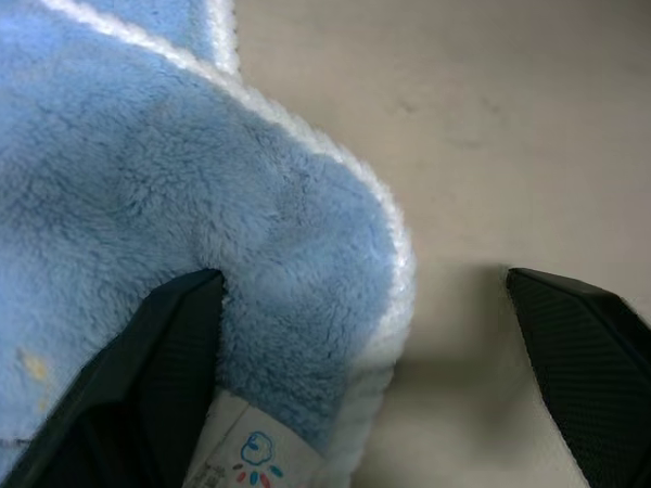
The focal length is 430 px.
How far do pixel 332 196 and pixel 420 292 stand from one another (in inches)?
1.25

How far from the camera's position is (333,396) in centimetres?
8.9

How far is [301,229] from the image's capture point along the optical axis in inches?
3.78

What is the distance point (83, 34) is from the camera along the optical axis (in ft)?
0.325

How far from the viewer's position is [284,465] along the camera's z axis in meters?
0.085

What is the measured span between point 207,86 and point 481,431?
0.337ft

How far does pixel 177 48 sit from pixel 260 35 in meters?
0.024

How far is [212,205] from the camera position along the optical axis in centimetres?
9.3

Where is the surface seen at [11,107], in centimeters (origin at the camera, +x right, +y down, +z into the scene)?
(-6.9, -3.0, 9.3)

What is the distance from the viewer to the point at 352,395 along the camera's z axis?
9.1 cm

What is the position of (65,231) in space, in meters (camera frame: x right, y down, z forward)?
(-0.053, -0.003, 0.087)

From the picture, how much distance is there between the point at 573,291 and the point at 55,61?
0.395 feet

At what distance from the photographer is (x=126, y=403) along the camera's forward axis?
0.057 metres

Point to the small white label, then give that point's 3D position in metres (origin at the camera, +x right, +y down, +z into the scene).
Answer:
(250, 462), at (-0.015, 0.044, 0.085)

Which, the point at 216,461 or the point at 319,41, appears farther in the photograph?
the point at 319,41

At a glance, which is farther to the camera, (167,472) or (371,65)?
(371,65)

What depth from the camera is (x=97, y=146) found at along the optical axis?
91 millimetres

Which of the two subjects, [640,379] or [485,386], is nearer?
[640,379]
